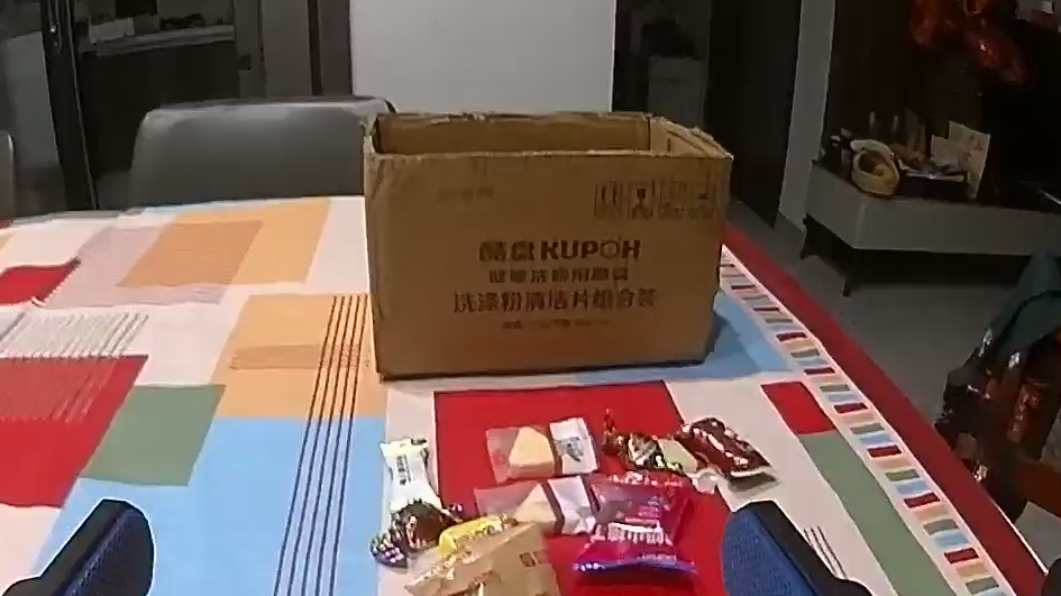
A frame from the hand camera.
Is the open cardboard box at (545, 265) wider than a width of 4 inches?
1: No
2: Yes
2
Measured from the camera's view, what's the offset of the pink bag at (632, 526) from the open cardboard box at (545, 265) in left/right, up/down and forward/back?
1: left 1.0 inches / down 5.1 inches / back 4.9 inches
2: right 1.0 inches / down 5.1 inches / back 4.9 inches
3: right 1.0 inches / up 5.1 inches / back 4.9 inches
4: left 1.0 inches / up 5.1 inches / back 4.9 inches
2
